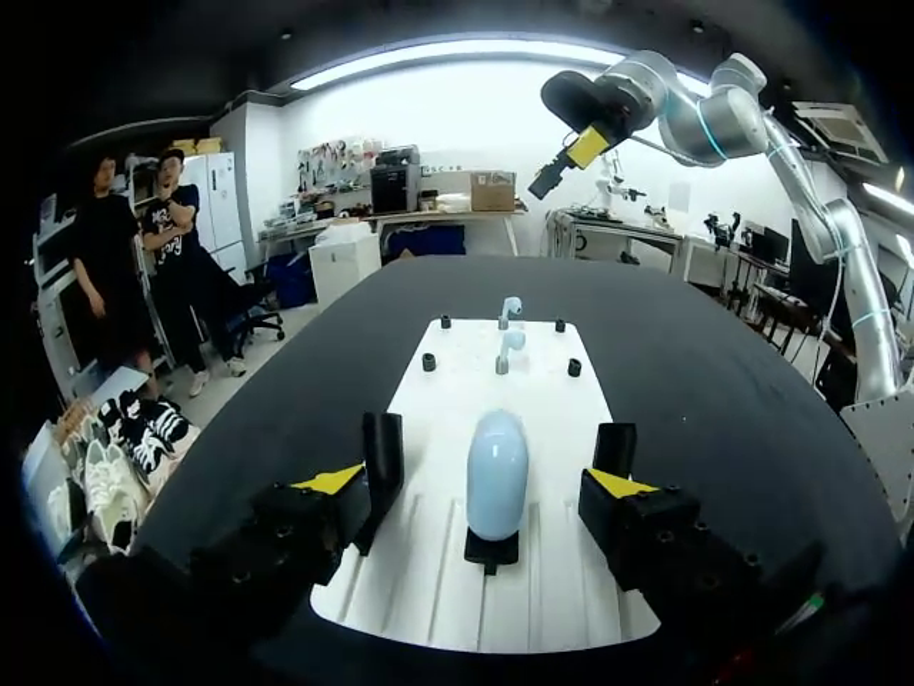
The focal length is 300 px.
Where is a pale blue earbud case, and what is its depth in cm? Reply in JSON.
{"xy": [497, 479], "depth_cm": 9.9}
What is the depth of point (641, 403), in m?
0.220
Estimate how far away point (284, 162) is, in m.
2.533
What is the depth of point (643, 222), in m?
2.094
